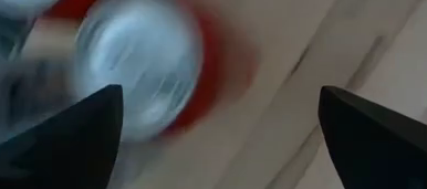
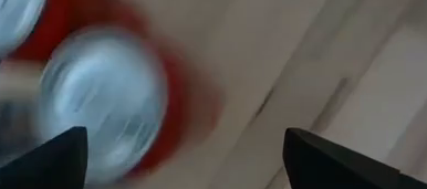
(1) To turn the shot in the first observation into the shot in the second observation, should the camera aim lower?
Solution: no
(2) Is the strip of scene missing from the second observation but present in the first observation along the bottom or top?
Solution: bottom
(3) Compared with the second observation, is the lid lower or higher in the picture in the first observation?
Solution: higher
